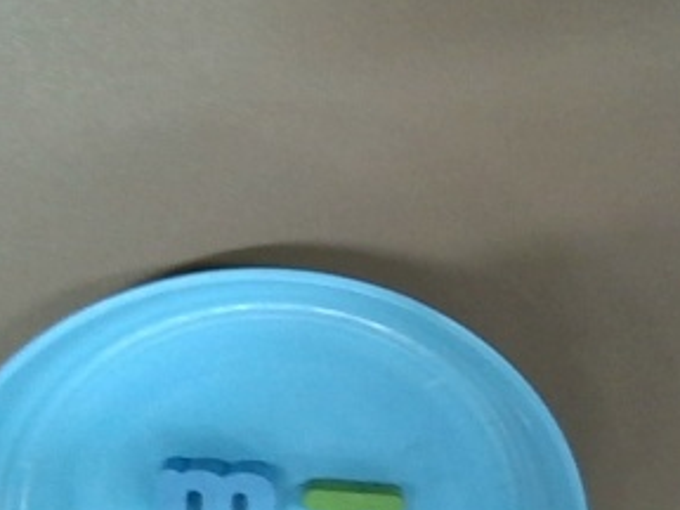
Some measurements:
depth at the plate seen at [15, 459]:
290 mm
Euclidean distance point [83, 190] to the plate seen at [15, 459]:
84 mm
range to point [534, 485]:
289 mm
